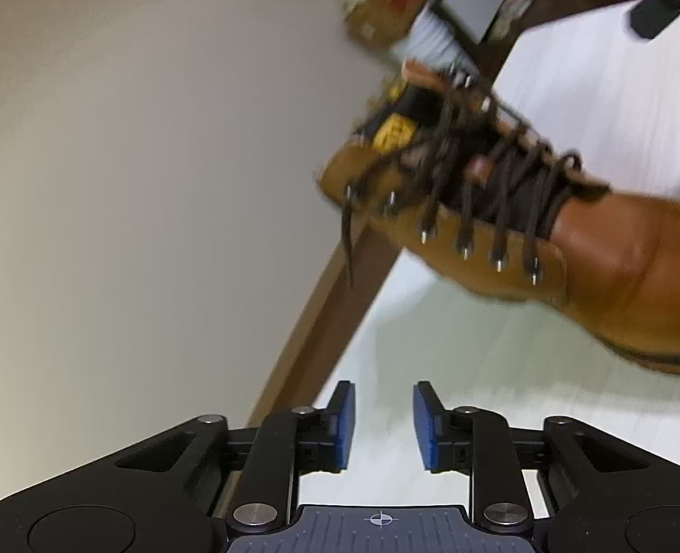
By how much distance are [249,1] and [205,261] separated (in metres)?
1.19

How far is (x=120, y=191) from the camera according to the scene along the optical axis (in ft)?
4.77

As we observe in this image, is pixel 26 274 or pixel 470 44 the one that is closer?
pixel 26 274

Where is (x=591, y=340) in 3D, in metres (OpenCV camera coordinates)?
(0.169, 0.043, 0.250)

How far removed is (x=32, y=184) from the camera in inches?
49.69

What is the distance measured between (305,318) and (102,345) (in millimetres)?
891

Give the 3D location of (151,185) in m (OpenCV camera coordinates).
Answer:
(-0.737, -0.352, 1.517)

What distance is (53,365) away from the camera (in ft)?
4.43

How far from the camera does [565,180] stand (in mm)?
207

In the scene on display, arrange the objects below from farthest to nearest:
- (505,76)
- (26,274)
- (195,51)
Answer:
1. (195,51)
2. (26,274)
3. (505,76)

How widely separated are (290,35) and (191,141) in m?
0.69

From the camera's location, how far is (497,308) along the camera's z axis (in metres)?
0.33

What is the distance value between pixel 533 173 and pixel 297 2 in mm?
1998

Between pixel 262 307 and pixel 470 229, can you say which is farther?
pixel 262 307

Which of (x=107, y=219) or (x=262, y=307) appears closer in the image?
(x=107, y=219)

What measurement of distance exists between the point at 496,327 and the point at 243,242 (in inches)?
59.69

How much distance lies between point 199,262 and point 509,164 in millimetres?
1572

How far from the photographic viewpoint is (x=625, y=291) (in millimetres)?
178

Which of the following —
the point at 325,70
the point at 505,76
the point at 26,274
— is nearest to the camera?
the point at 505,76

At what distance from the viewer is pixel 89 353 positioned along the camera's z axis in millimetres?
1429

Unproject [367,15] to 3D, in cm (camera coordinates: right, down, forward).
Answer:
(10.0, -120.3, 169.9)

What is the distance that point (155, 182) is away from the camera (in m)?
1.52

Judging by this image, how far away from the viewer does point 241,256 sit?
68.23 inches
